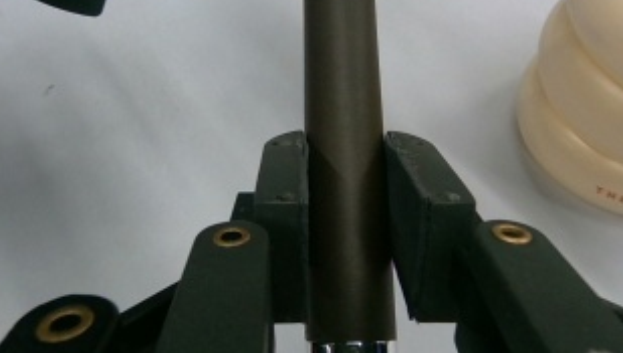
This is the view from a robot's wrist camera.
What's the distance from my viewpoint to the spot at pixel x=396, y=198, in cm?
9.0 cm
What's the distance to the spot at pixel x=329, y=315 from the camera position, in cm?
8.7 cm
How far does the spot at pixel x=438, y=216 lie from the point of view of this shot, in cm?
7.4 cm
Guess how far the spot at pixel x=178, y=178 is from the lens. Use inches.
9.1 in
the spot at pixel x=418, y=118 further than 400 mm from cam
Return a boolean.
false
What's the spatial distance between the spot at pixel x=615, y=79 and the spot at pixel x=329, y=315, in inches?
5.1 in
